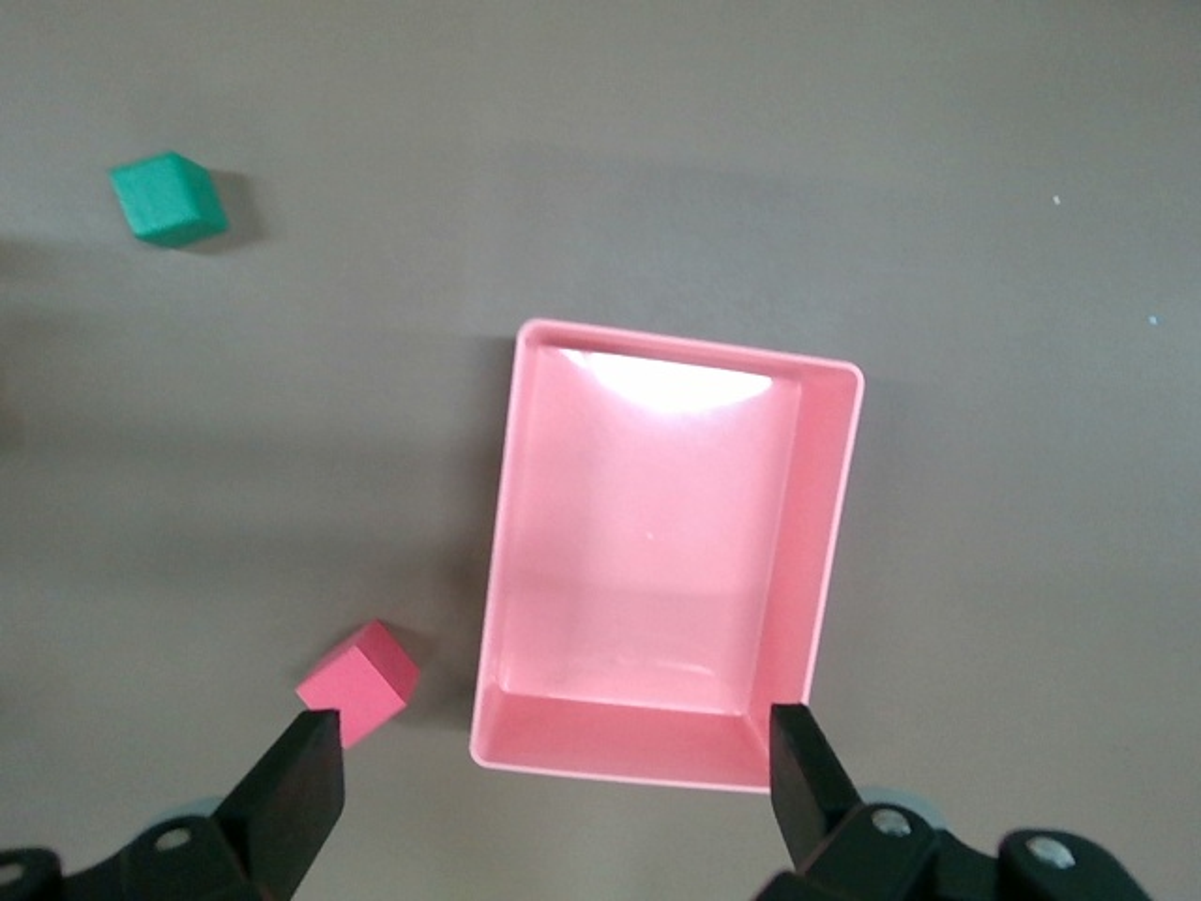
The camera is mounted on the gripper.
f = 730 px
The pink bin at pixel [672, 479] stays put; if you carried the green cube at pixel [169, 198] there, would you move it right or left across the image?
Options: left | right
right
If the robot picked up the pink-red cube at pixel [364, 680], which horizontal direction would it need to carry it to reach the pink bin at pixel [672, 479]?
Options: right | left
right
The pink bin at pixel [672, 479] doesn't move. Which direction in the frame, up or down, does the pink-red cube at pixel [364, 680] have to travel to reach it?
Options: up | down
up
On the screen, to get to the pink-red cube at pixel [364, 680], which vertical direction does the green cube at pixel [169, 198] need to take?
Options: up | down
down
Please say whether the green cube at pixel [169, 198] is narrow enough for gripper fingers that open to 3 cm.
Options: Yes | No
No
